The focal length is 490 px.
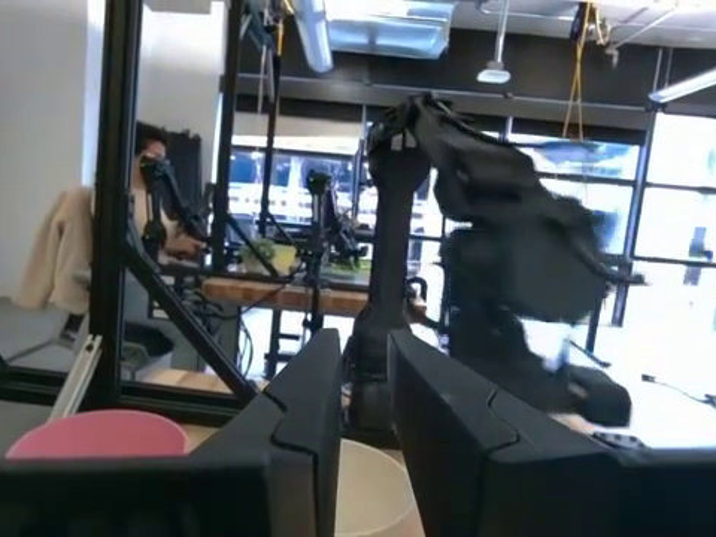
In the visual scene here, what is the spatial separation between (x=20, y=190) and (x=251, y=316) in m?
3.461

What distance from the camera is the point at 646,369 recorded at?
380.1cm

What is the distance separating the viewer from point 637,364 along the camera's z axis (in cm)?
385.8

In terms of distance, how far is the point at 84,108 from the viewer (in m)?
3.960

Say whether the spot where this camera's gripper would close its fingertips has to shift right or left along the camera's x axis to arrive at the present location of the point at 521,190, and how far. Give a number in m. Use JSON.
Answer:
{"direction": "right", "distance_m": 0.113}

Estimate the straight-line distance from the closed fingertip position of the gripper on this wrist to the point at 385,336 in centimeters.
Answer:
50.5

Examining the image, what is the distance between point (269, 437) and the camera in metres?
0.060

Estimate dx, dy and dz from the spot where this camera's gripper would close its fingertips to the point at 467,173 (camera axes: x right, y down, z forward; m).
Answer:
(0.075, -0.087, 0.248)

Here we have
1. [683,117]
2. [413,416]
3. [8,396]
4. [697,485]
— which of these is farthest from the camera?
[683,117]

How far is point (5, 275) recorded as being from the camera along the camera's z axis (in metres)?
4.070

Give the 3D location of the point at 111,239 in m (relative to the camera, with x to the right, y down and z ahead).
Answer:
(-0.317, -0.037, 0.604)

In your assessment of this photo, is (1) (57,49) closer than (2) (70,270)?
No

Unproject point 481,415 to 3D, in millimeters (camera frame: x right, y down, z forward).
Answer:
(17, 21, 70)

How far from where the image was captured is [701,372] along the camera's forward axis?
3841 millimetres

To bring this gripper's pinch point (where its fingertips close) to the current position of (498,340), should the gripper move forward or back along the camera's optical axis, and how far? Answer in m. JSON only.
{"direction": "forward", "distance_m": 0.238}

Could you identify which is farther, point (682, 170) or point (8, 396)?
point (682, 170)

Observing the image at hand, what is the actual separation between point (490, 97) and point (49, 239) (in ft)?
12.591

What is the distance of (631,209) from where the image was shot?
446.1 centimetres

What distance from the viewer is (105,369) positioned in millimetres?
621

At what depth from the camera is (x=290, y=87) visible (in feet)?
15.527

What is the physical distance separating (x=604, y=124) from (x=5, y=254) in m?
5.409

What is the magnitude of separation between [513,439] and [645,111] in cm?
514.9

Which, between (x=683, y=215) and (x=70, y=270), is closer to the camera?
(x=70, y=270)

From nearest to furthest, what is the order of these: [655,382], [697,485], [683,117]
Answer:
[697,485] < [655,382] < [683,117]

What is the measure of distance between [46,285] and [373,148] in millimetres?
2027

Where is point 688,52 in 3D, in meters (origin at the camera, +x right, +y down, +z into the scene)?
(2.806, -1.834, 4.262)

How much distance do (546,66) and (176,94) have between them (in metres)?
3.351
